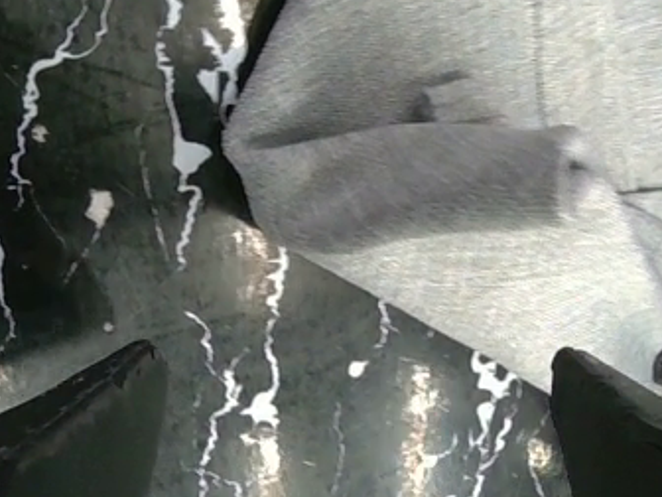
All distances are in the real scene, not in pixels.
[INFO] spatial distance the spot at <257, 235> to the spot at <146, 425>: 2.2 inches
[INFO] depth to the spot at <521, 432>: 11.1 inches
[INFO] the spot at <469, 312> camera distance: 8.0 inches
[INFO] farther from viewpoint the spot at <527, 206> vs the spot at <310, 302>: the spot at <310, 302>
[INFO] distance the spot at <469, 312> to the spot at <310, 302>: 1.7 inches
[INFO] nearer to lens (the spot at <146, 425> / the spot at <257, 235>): the spot at <146, 425>
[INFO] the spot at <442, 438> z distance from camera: 9.9 inches
